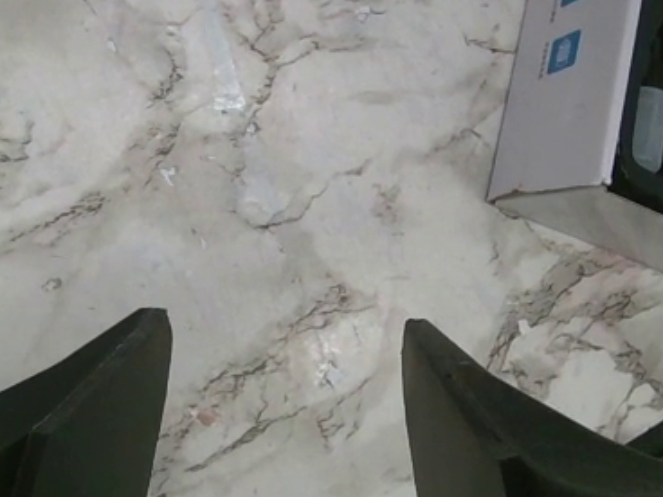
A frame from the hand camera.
What's the distance from my viewpoint to pixel 519,193?
27.9 cm
Depth to pixel 24,341, please.
21.5 cm
Now determine: pixel 123,474 or pixel 105,211, which is farther from the camera?
pixel 105,211
Let me know the depth of pixel 173,258.
23.7 cm
How far does the camera sit from pixel 217,107?
24.6 cm
